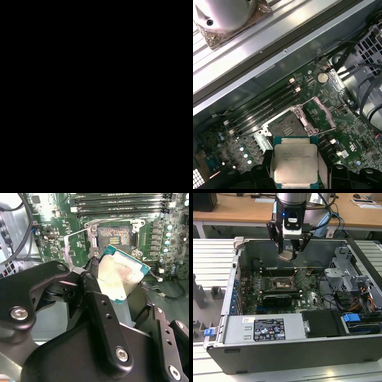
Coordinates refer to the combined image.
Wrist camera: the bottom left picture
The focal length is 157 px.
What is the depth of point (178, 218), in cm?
25.5
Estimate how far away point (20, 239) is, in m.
0.292
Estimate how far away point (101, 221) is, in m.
0.258
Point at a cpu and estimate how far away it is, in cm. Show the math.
Pixel: (119, 275)
Opposite edges: (99, 264), (136, 286)
Size in the image = sqrt((136 - 99)^2 + (286 - 264)^2) = 43 px
Real size ≈ 4.2 cm
Distance from the camera = focal length * real size / size in the image = 157 * 4.2 / 43 = 15.3 cm
